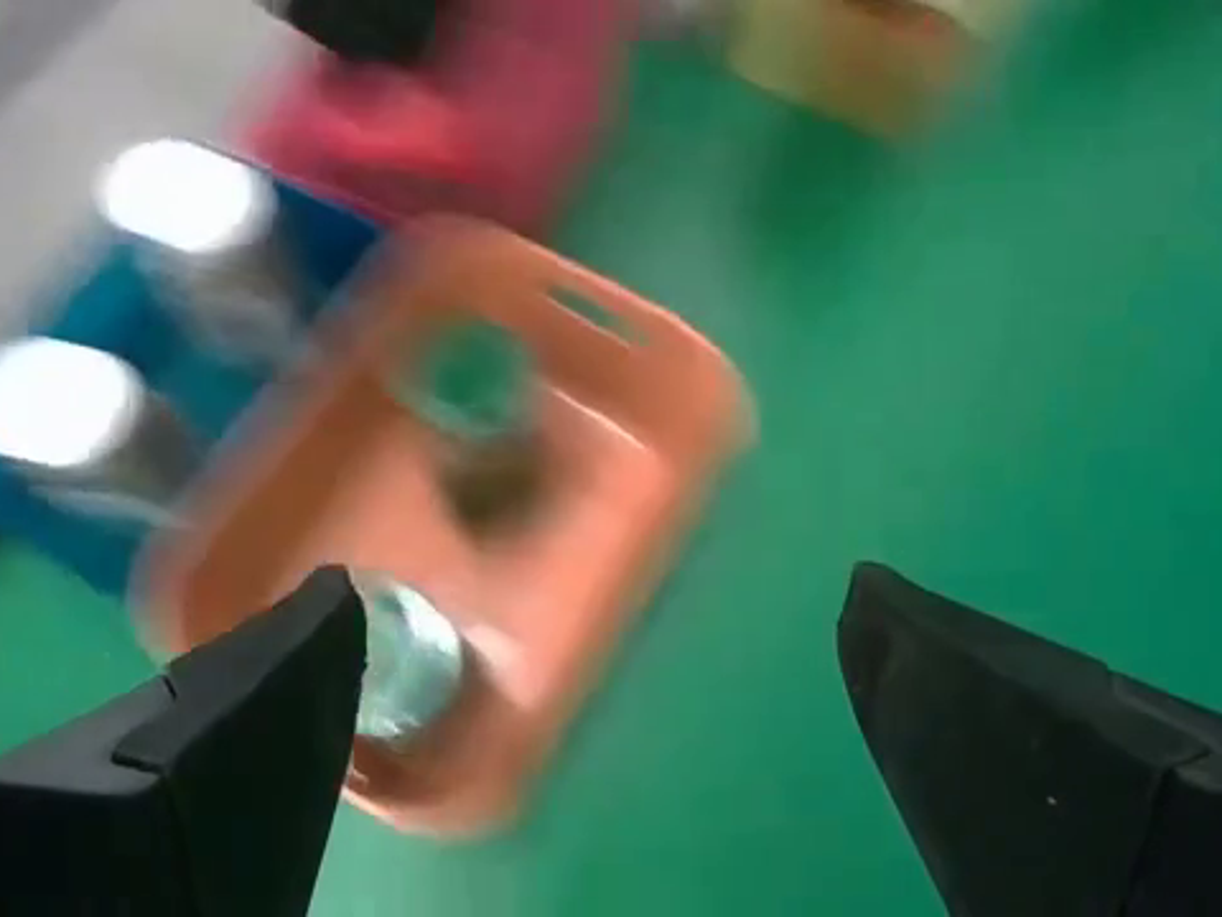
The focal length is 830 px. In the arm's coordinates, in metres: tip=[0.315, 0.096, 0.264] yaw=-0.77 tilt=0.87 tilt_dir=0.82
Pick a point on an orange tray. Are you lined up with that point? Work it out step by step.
Orange tray: pixel (316, 497)
Spot straight below the gripper: (566, 828)
Gap right in the picture: about -0.102 m
Gap up in the picture: about 0.123 m
Picture right, in the arm's axes = (cos(yaw), sin(yaw)) = (cos(-0.77), sin(-0.77)) = (0.718, -0.696)
Picture up, in the arm's axes = (-sin(yaw), cos(yaw)) = (0.696, 0.718)
Move = gap right * picture right + gap up * picture up = -0.102 * (0.718, -0.696) + 0.123 * (0.696, 0.718) = (0.012, 0.159) m
Target = tip + move = (0.315, 0.096) + (0.012, 0.159) = (0.327, 0.255) m
Length of the move = sqrt(0.012^2 + 0.159^2) = 0.159 m
Lined up (within 0.02 m)? 0.159 >= 0.02, so no
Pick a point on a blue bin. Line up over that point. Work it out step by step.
Blue bin: pixel (105, 314)
Spot straight below the gripper: (566, 828)
Gap right in the picture: about -0.208 m
Gap up in the picture: about 0.210 m
Picture right, in the arm's axes = (cos(yaw), sin(yaw)) = (cos(-0.77), sin(-0.77)) = (0.718, -0.696)
Picture up, in the arm's axes = (-sin(yaw), cos(yaw)) = (0.696, 0.718)
Move = gap right * picture right + gap up * picture up = -0.208 * (0.718, -0.696) + 0.210 * (0.696, 0.718) = (-0.003, 0.296) m
Target = tip + move = (0.315, 0.096) + (-0.003, 0.296) = (0.312, 0.392) m
Length of the move = sqrt((-0.003)^2 + 0.296^2) = 0.296 m
Lined up already (within 0.02 m)? 0.296 >= 0.02, so no
